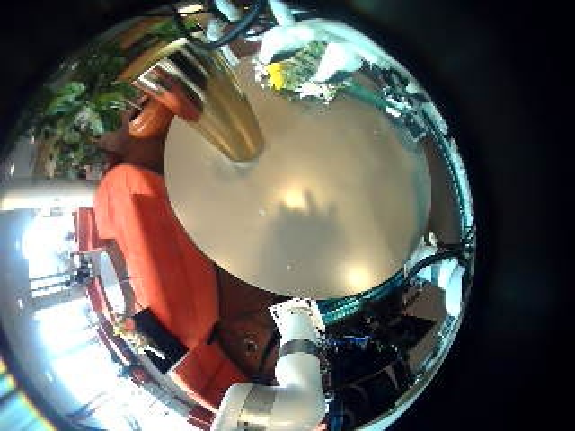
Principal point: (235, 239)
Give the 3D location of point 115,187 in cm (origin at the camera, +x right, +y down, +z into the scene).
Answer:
(-139.3, -60.1, 118.3)

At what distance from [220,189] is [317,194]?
23.1 cm

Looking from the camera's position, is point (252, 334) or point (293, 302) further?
point (252, 334)

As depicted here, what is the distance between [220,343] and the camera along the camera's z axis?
50.03 inches

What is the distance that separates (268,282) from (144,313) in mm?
817

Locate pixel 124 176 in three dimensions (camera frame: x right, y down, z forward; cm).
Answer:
(-117.8, -66.6, 110.2)

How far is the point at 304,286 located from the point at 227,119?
1.162 ft

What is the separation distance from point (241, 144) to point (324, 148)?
0.630ft

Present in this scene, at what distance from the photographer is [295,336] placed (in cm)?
24.6

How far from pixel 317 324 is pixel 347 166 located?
43.1 centimetres

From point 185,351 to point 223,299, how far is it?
0.646 meters

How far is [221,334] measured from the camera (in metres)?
1.270

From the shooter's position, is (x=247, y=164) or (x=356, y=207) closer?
(x=356, y=207)

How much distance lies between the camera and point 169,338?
614mm

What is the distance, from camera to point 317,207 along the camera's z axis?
0.254m

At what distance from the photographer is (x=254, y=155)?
277 millimetres

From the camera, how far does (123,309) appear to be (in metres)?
1.250

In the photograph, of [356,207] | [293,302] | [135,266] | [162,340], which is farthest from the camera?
[135,266]

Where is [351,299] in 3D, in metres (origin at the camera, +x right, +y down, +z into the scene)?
(0.341, 0.177, 0.292)

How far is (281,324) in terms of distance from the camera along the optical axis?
0.354 m

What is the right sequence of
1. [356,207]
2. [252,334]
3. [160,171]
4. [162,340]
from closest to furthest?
[356,207]
[162,340]
[252,334]
[160,171]

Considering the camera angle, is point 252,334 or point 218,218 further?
point 252,334

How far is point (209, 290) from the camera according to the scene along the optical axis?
1.044m
